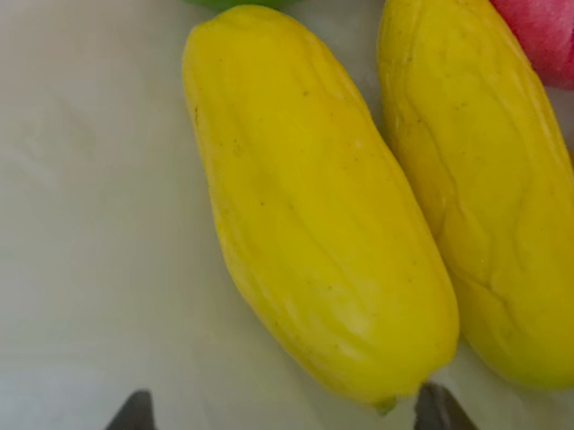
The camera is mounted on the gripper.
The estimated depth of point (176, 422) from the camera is 171mm.
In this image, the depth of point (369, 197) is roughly 146mm.
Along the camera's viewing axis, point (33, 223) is 183mm out.
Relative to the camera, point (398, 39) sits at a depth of 164mm.
